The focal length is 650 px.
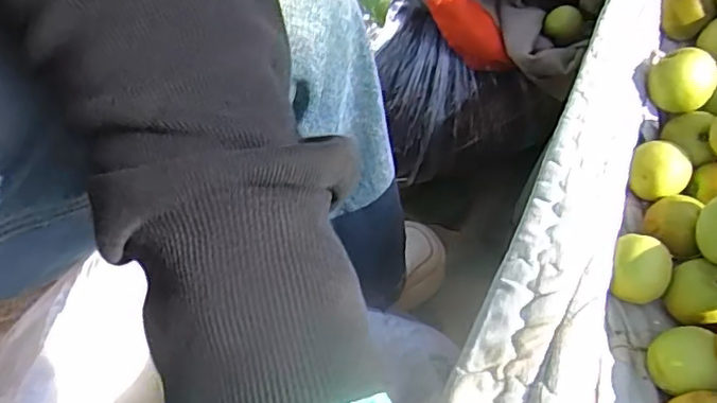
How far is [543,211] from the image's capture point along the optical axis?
1.184 ft

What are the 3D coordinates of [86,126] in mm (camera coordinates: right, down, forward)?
(-88, -24, 208)

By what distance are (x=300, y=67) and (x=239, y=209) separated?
0.13m

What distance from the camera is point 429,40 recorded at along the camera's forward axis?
0.61m

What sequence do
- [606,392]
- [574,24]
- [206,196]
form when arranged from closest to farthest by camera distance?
[206,196] < [606,392] < [574,24]

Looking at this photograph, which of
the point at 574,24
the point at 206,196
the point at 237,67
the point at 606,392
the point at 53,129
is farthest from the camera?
the point at 574,24

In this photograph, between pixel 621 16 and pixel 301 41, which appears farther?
pixel 621 16

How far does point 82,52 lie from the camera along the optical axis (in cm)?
19.8

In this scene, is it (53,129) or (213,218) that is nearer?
(213,218)

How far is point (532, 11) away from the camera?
59.6 cm

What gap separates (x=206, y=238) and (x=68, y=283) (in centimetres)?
32.6

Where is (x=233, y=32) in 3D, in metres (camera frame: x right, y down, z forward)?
(-0.041, -0.056, 0.212)

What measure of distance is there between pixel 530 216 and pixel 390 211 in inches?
5.69

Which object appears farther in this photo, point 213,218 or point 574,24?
point 574,24

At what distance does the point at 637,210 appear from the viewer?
389 millimetres

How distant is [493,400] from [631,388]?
77mm

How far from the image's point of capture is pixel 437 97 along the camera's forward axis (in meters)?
0.62

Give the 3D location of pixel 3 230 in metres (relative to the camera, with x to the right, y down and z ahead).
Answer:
(-0.161, 0.013, 0.293)

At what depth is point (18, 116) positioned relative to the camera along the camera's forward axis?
0.27 m

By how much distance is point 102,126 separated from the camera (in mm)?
205

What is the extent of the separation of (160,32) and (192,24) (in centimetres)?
1.0

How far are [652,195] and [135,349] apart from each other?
1.290ft

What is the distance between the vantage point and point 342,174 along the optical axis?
208 mm
